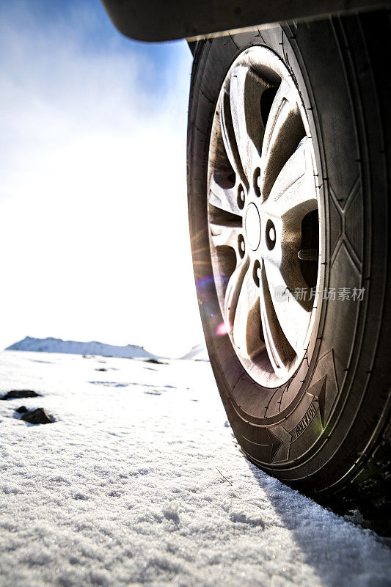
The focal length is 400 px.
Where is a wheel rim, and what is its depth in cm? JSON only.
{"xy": [263, 216], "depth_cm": 52.8}
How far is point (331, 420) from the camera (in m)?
0.355
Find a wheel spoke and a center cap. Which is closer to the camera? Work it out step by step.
Wheel spoke: at (280, 137), depth: about 48.3 cm
Center cap: at (252, 227), depth: about 55.9 cm
Compare the depths: 48.3 < 55.9
Closer: wheel spoke
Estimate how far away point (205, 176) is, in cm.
67.4
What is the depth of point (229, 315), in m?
0.646
